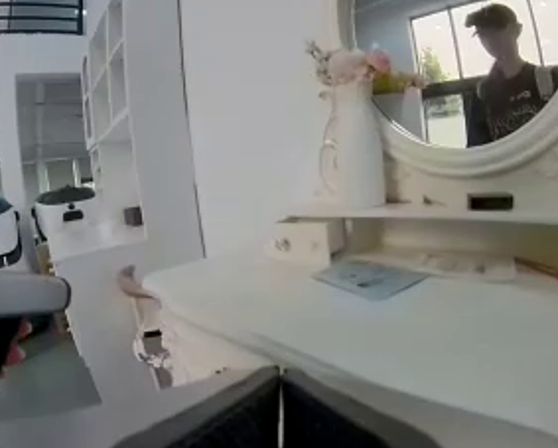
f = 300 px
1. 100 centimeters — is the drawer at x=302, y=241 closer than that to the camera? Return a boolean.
True
